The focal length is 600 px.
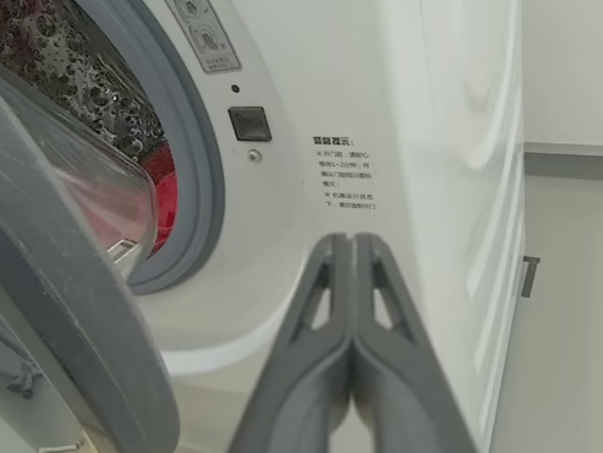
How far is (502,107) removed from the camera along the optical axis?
1.716 ft

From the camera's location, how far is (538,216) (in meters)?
0.848

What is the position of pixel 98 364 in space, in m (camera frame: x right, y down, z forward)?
(-0.072, 0.049, 0.220)

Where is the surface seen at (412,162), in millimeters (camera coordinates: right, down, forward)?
(54, -31, 294)

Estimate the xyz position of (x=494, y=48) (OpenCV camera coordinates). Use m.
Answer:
(0.150, -0.139, 0.462)

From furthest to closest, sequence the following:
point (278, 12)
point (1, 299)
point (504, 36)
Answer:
point (504, 36), point (278, 12), point (1, 299)

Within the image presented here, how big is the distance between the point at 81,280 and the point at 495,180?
0.404 meters

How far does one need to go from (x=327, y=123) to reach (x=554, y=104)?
0.641 metres

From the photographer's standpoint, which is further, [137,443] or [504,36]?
[504,36]

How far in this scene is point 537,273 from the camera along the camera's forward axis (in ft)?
2.523

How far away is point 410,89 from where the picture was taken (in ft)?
0.916

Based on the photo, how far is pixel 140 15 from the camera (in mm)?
300

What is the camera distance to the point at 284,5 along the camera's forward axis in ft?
0.838

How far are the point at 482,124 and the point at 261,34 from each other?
240mm

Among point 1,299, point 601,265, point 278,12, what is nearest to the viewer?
point 1,299

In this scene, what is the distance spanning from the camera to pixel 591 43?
745 mm

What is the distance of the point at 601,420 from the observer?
605mm

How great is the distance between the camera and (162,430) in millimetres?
249

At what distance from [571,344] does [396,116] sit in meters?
0.516

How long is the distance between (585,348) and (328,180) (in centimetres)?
50.1

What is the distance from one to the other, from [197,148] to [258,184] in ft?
0.133

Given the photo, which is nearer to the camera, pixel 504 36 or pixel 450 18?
pixel 450 18
